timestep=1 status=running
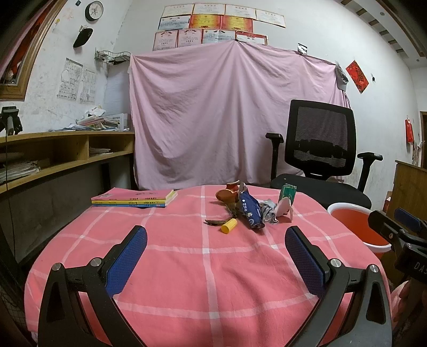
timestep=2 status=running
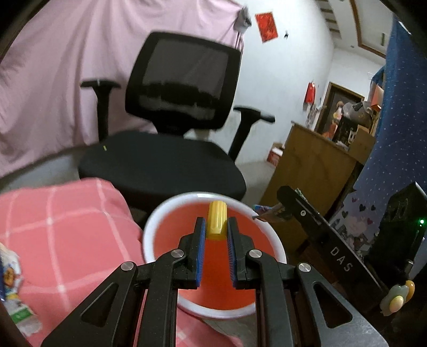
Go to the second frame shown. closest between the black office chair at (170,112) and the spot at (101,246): spot at (101,246)
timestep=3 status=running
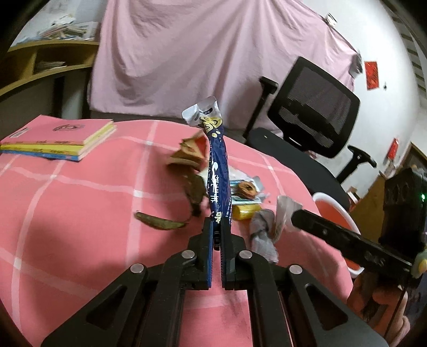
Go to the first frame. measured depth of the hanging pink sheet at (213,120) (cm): 110.8
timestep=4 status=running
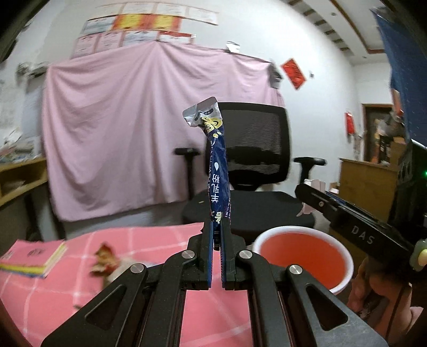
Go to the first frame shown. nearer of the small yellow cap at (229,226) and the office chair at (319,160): small yellow cap
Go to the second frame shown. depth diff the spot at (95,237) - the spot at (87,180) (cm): -11.1
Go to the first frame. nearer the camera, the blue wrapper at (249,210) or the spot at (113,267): spot at (113,267)
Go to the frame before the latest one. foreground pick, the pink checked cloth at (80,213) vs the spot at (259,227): pink checked cloth at (80,213)
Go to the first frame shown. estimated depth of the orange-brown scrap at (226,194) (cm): 36.1
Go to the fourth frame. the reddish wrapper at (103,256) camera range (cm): 21.2
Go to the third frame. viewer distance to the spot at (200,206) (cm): 16.6
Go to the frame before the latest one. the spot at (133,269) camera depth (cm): 6.4
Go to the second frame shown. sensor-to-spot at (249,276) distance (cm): 6.5
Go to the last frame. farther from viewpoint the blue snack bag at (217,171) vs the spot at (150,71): spot at (150,71)
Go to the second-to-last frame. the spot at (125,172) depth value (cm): 16.4
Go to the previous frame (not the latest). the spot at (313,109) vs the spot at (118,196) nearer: spot at (118,196)
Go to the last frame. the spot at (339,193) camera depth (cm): 79.6
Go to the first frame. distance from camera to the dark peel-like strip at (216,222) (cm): 27.7
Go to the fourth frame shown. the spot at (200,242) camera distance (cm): 9.1
